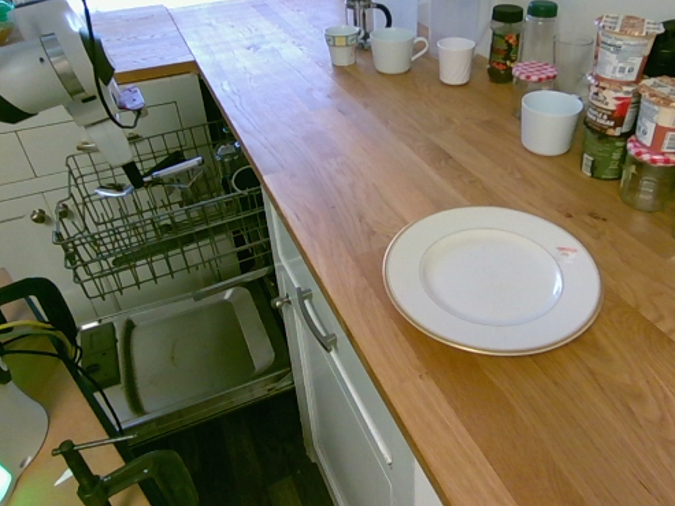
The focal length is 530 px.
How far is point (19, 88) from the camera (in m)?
0.70
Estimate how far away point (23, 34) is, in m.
0.77
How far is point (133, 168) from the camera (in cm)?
96.0
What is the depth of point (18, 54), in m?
0.71
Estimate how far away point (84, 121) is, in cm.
81.0
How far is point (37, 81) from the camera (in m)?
0.71
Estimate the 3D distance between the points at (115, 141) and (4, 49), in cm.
18.9
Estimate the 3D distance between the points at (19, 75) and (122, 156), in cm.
19.0
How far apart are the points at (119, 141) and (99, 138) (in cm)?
2.9
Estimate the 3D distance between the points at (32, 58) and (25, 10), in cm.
9.5
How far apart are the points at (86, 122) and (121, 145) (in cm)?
5.9
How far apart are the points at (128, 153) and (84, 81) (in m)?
0.15
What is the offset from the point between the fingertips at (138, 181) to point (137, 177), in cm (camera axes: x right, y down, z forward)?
0.5, -0.8, -1.6
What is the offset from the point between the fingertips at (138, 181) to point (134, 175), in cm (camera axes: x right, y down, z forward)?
0.3, -1.0, -2.1
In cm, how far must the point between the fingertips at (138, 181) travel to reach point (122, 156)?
15.0
